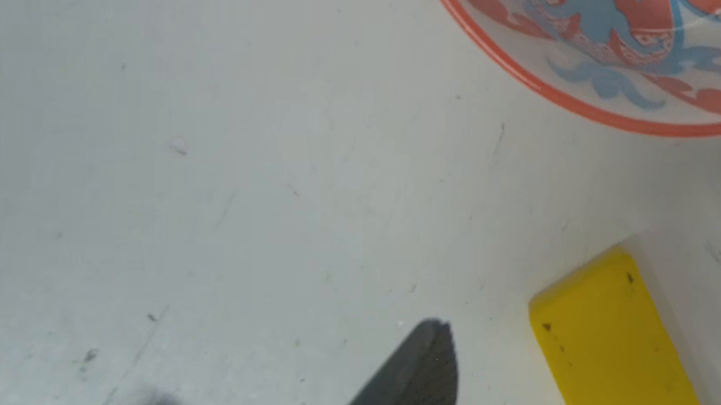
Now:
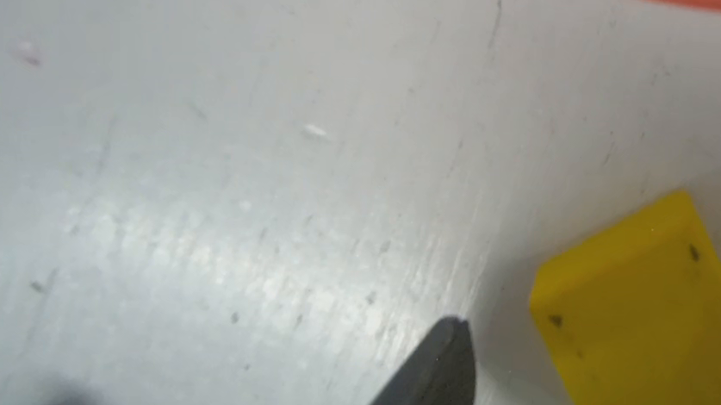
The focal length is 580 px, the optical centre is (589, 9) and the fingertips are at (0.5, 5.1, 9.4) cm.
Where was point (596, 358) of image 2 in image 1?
[572, 351]
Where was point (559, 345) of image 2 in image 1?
[548, 343]
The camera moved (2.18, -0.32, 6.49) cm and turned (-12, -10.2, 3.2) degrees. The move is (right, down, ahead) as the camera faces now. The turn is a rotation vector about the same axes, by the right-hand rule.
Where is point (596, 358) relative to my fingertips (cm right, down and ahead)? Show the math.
In image 1: (572, 351)
Lens distortion: small
Without the rotation = (572, 351) rotated by (12, 10.2, -3.2) degrees = (687, 204)
Parallax in y = 204 - 358 = -154 px
Pixels from centre = 204 - 9 = 195 px
Depth = (focal length × move down - pixels from centre × move ahead) / parallax = (580 × (-0.32) - 195 × 6.49) / (-154) = (-185.6 - 1265.55) / (-154) = -1451.15 / (-154) = 9.4 cm
Right of the camera ≈ 0.1 cm
Down from the camera ≈ 5.3 cm
Offset = (right, down, depth) - fingertips = (0.1, 5.3, 9.4) - (0.5, 5.1, 9.4) = (-0.4, 0.2, 0.0) cm
Is that point where the fingertips would close? yes
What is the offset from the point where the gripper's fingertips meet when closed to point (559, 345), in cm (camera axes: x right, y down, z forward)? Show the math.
In image 1: (548, 343)
Lens distortion: small
Without the rotation = (548, 343) rotated by (12, 10.2, -3.2) degrees = (665, 197)
Parallax in y = 197 - 345 = -148 px
Pixels from centre = 197 - 9 = 188 px
Depth = (focal length × move down - pixels from centre × move ahead) / parallax = (580 × (-0.32) - 188 × 6.49) / (-148) = (-185.6 - 1220.12) / (-148) = -1405.72 / (-148) = 9.5 cm
Right of the camera ≈ -0.5 cm
Down from the camera ≈ 5.2 cm
Offset = (right, down, depth) - fingertips = (-0.5, 5.2, 9.5) - (0.5, 5.1, 9.4) = (-1.0, 0.1, 0.1) cm
Is that point where the fingertips would close? yes
